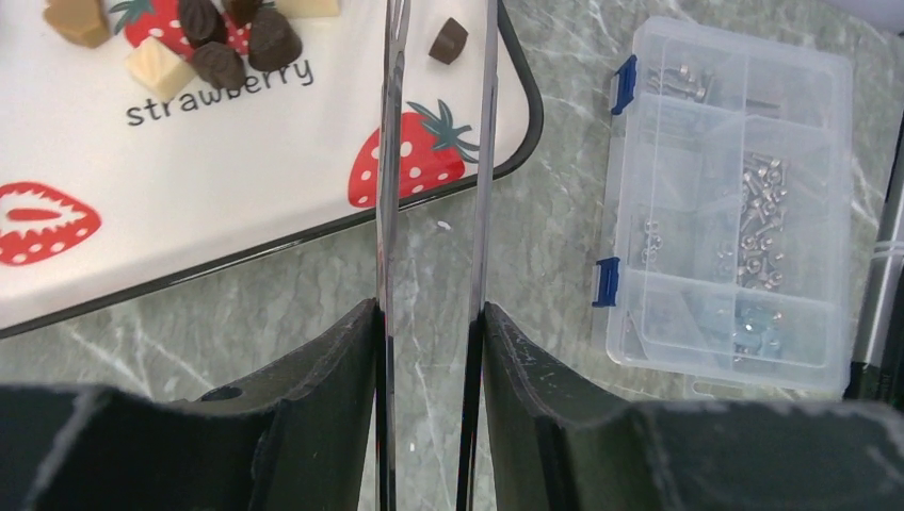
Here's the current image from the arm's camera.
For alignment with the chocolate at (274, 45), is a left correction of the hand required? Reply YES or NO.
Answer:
YES.
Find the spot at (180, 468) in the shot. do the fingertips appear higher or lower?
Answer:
Higher.
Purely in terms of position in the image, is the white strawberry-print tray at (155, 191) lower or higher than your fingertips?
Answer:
Higher.
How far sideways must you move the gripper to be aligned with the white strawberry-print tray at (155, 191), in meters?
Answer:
Left by 0.163 m.
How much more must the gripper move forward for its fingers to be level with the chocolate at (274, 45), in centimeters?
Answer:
~18.0 cm.
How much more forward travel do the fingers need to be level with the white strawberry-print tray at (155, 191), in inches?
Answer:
~4.4 in.
